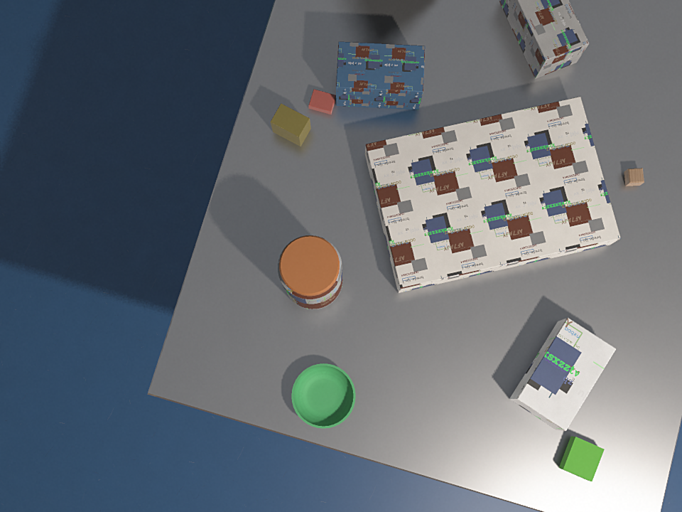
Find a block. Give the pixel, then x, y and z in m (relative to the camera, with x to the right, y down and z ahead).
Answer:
(322, 102), at (-0.028, -0.226, 1.317)

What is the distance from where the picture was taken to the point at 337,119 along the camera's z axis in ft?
4.354

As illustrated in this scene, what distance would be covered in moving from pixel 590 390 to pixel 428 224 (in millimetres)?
311

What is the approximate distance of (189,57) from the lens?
2009 millimetres

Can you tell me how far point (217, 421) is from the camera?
6.159 feet

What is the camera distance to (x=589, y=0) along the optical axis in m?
1.355

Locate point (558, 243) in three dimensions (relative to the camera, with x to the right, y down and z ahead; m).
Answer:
(0.300, -0.017, 1.241)

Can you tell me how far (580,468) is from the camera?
3.995 ft

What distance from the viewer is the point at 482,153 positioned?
4.142ft

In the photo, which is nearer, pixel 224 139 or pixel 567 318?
pixel 567 318

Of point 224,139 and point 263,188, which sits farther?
point 224,139

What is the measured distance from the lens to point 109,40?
201.6 centimetres

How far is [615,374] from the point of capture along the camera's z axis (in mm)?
1264

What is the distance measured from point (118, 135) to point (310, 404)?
0.975m

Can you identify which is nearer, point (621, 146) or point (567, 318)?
point (567, 318)

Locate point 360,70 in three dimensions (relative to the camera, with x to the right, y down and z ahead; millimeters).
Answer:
(27, -259, 1256)

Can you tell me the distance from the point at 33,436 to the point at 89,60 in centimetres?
83.0

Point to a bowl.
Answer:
(323, 395)

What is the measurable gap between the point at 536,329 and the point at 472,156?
0.262m
